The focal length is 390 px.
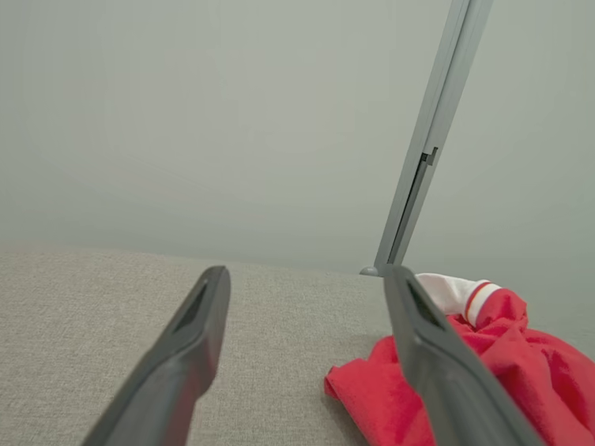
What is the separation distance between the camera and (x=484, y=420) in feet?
0.191

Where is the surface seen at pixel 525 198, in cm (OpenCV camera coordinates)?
(46.2, -5.0, 76.5)

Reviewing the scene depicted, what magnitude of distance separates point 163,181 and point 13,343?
1.418ft

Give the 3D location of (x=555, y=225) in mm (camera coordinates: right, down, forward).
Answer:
(550, 4, 792)

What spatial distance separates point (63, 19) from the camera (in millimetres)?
578

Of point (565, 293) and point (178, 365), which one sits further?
point (565, 293)

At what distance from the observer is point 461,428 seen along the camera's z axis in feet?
0.196

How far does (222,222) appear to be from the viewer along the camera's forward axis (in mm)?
721

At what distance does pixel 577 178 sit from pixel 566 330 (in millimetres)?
458

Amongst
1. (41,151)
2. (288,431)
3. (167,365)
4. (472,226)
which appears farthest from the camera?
(472,226)

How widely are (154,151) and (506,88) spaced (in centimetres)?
62.2

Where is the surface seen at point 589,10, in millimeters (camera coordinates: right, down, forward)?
(497, -364, 639)

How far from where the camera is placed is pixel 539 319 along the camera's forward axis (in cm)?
45.1

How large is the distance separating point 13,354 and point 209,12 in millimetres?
523

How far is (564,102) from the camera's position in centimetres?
69.5

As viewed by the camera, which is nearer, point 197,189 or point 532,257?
point 197,189

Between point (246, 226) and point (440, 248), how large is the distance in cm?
40.6

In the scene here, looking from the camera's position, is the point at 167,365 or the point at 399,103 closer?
the point at 167,365

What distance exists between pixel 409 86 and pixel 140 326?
0.568 m

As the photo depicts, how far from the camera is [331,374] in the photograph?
0.258 m

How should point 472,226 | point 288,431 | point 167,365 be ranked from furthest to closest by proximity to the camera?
point 472,226 → point 288,431 → point 167,365

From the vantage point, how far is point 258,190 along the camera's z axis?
0.705 meters

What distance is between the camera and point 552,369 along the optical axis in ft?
0.689
